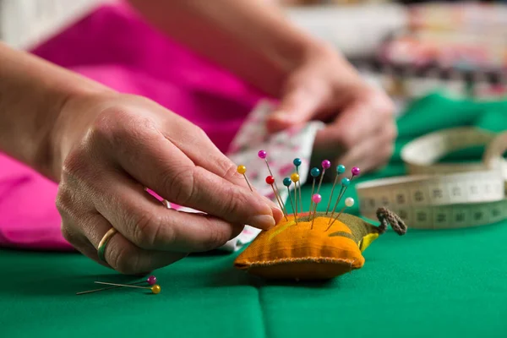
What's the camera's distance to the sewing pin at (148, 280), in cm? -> 60.9 cm.
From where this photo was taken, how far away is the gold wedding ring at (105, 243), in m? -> 0.591 m.
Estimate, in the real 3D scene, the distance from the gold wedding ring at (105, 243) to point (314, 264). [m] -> 0.118 m.
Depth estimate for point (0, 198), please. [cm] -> 76.2 cm.
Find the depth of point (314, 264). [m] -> 0.590 m.
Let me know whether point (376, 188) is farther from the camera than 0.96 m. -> No.
